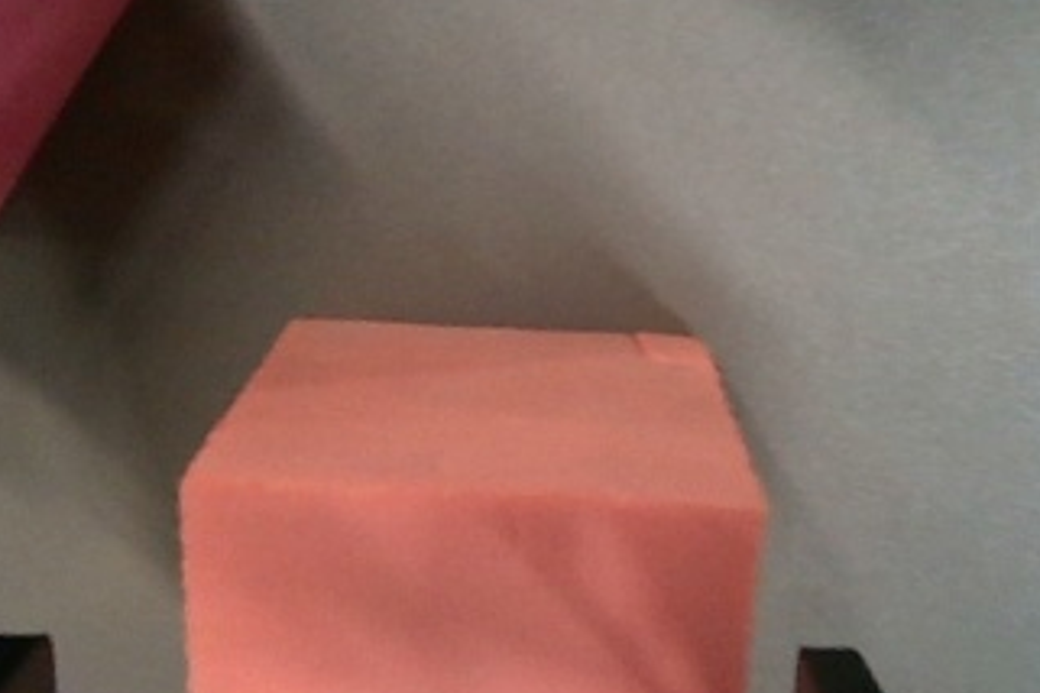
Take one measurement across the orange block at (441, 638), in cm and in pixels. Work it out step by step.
True size: about 6.0 cm
Opposite edges: (190, 621), (745, 660)
Apparent size = sqrt((745 - 190)^2 + (660 - 621)^2) = 556 px
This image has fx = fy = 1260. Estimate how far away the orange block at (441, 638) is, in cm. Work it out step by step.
Distance from the camera = focal length * true size / apparent size = 1260 * 6.0 / 556 = 13.6 cm
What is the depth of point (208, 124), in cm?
18.4
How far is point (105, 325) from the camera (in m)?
0.192
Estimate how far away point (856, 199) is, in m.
0.181
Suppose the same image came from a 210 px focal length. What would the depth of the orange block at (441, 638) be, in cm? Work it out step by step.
Distance from the camera = focal length * true size / apparent size = 210 * 6.0 / 556 = 2.3 cm
